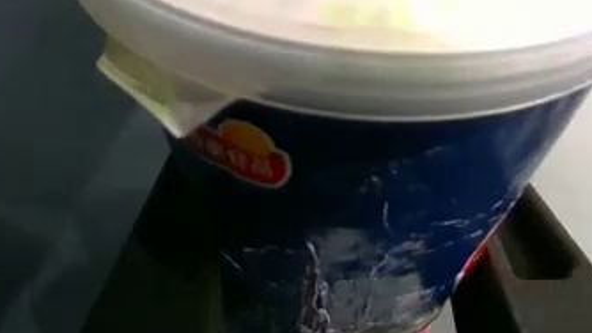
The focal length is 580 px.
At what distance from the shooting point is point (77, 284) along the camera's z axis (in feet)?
0.808

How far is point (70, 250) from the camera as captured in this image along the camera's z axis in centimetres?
25.4

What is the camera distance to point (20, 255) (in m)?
0.252

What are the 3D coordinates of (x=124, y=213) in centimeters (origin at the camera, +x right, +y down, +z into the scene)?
(-7.7, 2.1, 26.3)

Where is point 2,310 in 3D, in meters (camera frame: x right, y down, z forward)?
(-0.119, 0.058, 0.240)

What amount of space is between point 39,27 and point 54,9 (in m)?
0.016

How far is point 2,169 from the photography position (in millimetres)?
274

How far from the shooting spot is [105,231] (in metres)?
0.259

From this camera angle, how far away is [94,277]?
0.814 feet

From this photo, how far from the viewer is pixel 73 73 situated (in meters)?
0.307

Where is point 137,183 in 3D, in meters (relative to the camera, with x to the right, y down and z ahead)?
(-0.073, 0.008, 0.271)

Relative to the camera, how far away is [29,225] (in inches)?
10.22

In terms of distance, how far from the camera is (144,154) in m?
0.279
